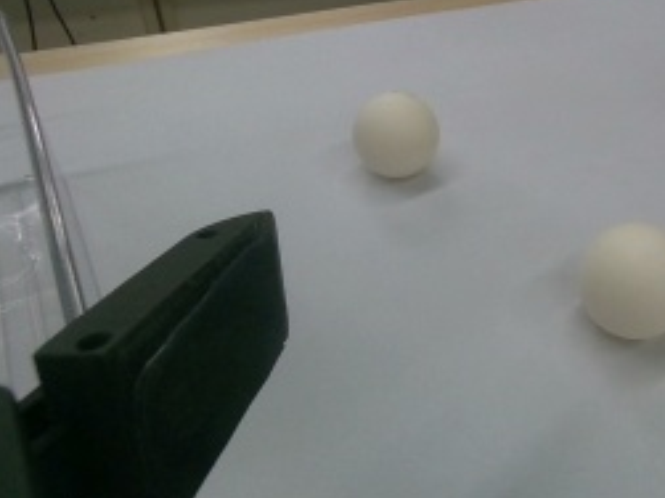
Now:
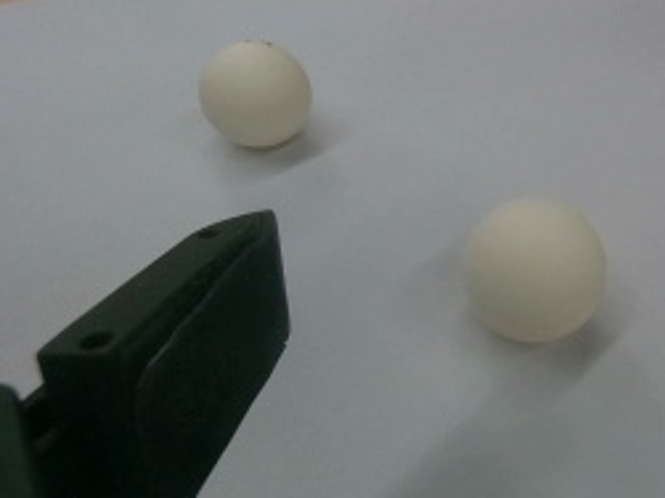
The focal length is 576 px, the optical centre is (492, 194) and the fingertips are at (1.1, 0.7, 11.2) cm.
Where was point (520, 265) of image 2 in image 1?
[632, 271]
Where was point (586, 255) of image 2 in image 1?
out of view
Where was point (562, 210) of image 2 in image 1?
[662, 232]
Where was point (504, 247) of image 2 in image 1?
[619, 257]
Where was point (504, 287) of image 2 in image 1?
[618, 288]
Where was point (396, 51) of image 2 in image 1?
[496, 108]
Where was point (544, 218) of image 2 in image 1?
[647, 238]
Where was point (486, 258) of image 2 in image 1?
[600, 267]
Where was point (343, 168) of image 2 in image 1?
[463, 197]
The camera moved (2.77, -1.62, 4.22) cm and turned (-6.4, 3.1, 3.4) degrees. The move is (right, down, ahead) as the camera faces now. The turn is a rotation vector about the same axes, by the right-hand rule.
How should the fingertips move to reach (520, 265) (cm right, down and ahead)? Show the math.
In image 1: (632, 271)
Lens distortion: small
With the camera's turn undone = (632, 271) rotated by (6.4, -3.1, -3.4) degrees = (601, 198)
Parallax in x = 601 - 520 = 81 px
Pixels from centre = 601 - 492 = 109 px
Depth = (focal length * move right - pixels from centre * move ahead) / parallax = (576 * 2.77 - 109 * 4.22) / 81 = (1595.52 - 459.98) / 81 = 1135.54 / 81 = 14.0 cm
Right of the camera = (x - centre x) * depth / focal length = (520 - 492) * 14.0 / 576 = 0.7 cm
Down from the camera = (y - centre y) * depth / focal length = (265 - 194) * 14.0 / 576 = 1.7 cm
From the fingertips = (right, down, depth) - fingertips = (0.7, 1.7, 14.0) - (1.1, 0.7, 11.2) = (-0.4, 1.0, 2.8) cm
Would the fingertips close on that exact spot? no
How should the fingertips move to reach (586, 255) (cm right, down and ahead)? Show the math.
In image 1: out of view, so can't triangulate
Estimated depth ≈ 14.9 cm
Right of the camera = (x - centre x) * depth / focal length = (586 - 492) * 14.9 / 576 = 2.4 cm
Down from the camera = (y - centre y) * depth / focal length = (255 - 194) * 14.9 / 576 = 1.6 cm
From the fingertips = (right, down, depth) - fingertips = (2.4, 1.6, 14.9) - (1.1, 0.7, 11.2) = (1.3, 0.9, 3.7) cm
Would the fingertips close on that exact spot? no
